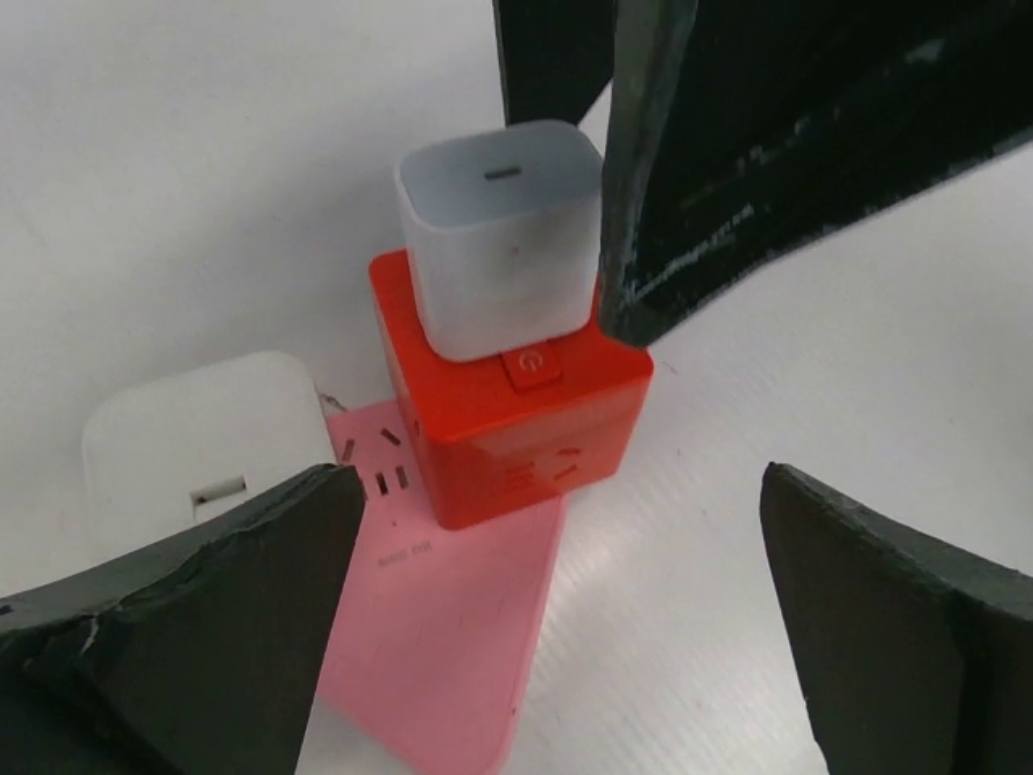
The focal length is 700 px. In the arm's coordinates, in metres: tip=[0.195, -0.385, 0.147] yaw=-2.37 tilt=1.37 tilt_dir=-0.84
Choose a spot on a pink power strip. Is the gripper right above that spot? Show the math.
Pink power strip: pixel (446, 590)
Spot straight below the gripper: (517, 557)
Gap right in the picture ≈ -0.019 m
Gap up in the picture ≈ -0.009 m
Picture right, in the arm's axes = (cos(yaw), sin(yaw)) = (cos(-2.37), sin(-2.37)) = (-0.717, -0.697)
Picture up, in the arm's axes = (-sin(yaw), cos(yaw)) = (0.697, -0.717)
Move = gap right × picture right + gap up × picture up = -0.019 × (-0.717, -0.697) + (-0.009) × (0.697, -0.717) = (0.007, 0.020) m
New position = tip + move = (0.195, -0.385) + (0.007, 0.020) = (0.202, -0.365) m
Distance to move = √(0.007² + 0.020²) = 0.021 m
Lined up (within 0.02 m)? 0.021 ≥ 0.02, so no
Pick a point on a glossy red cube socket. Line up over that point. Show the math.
Glossy red cube socket: pixel (522, 415)
Spot straight below the gripper: (517, 557)
Gap right in the picture ≈ -0.006 m
Gap up in the picture ≈ 0.020 m
Picture right, in the arm's axes = (cos(yaw), sin(yaw)) = (cos(-2.37), sin(-2.37)) = (-0.717, -0.697)
Picture up, in the arm's axes = (-sin(yaw), cos(yaw)) = (0.697, -0.717)
Move = gap right × picture right + gap up × picture up = -0.006 × (-0.717, -0.697) + 0.020 × (0.697, -0.717) = (0.018, -0.010) m
New position = tip + move = (0.195, -0.385) + (0.018, -0.010) = (0.213, -0.395) m
Distance to move = √(0.018² + (-0.010)²) = 0.021 m
Already lined up (within 0.02 m)? 0.021 ≥ 0.02, so no
